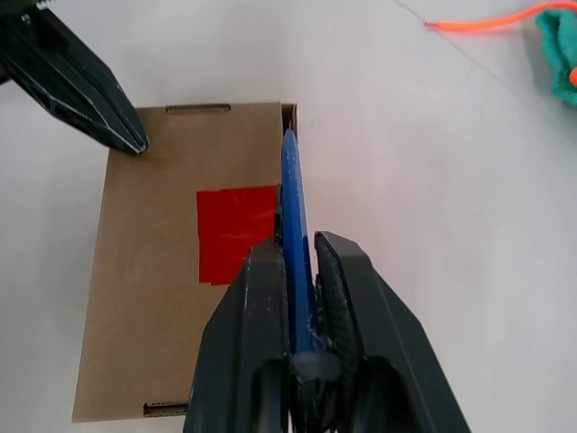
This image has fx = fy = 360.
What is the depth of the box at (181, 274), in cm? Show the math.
Real size ~ 13.2 cm
Endpoints: (161, 415), (207, 105)
Apparent size = sqrt((207 - 161)**2 + (415 - 105)**2) = 313 px
Distance from the camera = focal length * real size / apparent size = 360 * 13.2 / 313 = 15.2 cm
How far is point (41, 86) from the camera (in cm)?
14.1
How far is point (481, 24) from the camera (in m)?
0.282
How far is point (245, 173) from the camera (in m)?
0.158
